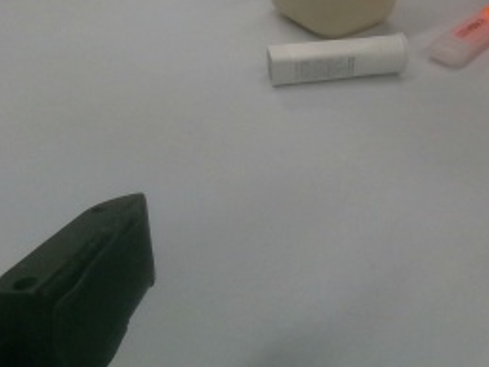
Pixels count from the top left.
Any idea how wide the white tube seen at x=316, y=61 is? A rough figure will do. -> about 2 centimeters
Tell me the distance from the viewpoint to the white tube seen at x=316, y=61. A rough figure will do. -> about 25 centimeters
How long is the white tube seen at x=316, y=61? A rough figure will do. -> about 9 centimeters
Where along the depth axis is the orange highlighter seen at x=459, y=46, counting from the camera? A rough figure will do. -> about 29 centimeters
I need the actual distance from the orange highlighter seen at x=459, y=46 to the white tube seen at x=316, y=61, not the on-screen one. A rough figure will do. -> about 11 centimeters
